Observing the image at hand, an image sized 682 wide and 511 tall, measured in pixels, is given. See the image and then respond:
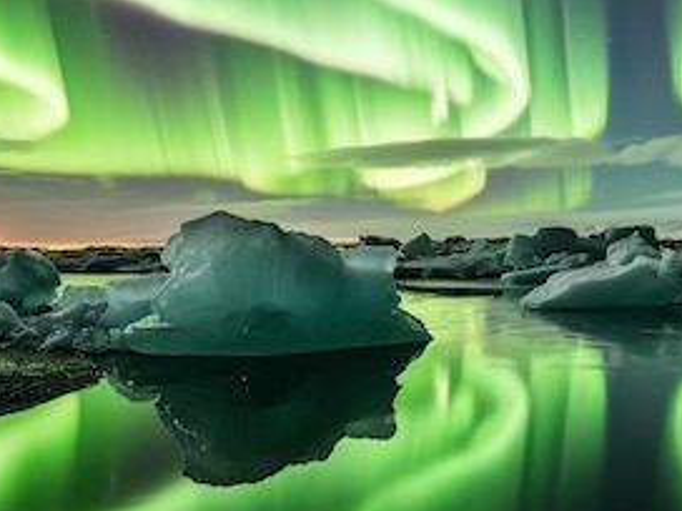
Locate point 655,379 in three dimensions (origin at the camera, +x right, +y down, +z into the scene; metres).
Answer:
(3.34, 1.35, 7.60)

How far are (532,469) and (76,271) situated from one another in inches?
2117

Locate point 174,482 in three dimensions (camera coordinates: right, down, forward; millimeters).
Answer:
(-996, 1358, 4065)

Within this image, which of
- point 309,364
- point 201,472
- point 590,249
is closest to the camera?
point 201,472

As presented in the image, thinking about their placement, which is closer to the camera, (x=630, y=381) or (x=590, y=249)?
(x=630, y=381)

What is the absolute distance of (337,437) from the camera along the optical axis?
17.0ft

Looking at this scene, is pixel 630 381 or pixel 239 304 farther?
pixel 239 304

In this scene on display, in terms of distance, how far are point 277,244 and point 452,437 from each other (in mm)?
4585

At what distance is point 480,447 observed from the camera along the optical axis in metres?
4.85

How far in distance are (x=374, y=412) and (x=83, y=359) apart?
5.15 m

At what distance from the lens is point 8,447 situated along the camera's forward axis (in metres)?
4.76

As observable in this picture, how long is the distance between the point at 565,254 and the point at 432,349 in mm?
23945

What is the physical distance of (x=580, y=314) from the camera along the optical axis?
54.9ft

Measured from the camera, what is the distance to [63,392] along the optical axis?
7.00 meters

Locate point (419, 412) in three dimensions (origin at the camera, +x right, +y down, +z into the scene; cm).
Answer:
(68, 138, 610)

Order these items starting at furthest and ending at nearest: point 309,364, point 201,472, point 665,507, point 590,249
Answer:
point 590,249
point 309,364
point 201,472
point 665,507

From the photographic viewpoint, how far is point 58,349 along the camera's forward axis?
1046 centimetres

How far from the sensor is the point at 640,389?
7014 mm

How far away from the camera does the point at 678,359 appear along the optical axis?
30.0ft

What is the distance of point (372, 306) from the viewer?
34.5ft

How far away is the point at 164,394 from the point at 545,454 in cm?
398

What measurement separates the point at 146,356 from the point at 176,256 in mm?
1560
